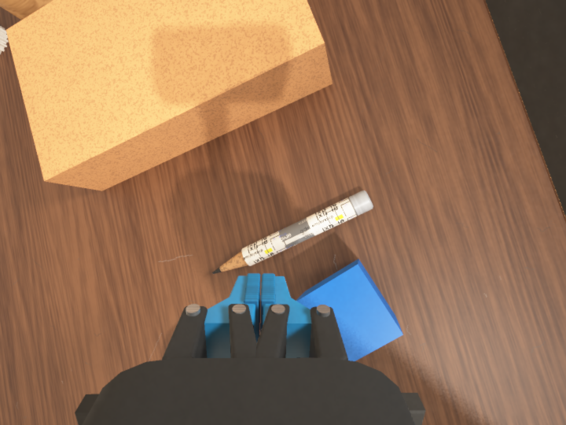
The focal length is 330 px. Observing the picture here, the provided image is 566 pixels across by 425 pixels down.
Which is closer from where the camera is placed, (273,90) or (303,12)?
(303,12)

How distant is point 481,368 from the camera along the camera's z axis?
8.09 inches

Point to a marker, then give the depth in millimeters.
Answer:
(300, 231), 224 millimeters

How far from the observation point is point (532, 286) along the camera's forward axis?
0.202 m

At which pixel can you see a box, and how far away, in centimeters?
(156,78), 21.2 centimeters

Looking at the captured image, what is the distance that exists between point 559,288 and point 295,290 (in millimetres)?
163

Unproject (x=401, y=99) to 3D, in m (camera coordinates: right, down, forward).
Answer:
(0.082, -0.078, 0.227)

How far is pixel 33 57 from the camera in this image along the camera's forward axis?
237 mm

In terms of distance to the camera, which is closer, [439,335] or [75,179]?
[439,335]

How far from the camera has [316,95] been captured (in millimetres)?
242

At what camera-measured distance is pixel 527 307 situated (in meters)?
0.202

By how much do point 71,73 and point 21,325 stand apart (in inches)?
8.79

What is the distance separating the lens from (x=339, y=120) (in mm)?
236

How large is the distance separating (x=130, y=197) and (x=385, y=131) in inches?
8.18

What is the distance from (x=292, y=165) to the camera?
0.243 meters

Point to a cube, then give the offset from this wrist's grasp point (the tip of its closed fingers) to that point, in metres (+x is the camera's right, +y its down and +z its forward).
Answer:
(355, 309), offset (0.050, 0.020, 0.048)

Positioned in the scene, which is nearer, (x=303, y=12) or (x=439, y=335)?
(x=303, y=12)

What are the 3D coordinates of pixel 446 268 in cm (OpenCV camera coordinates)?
(10.7, 3.7, 21.4)

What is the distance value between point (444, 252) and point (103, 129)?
23.9cm

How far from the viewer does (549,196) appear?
0.666ft
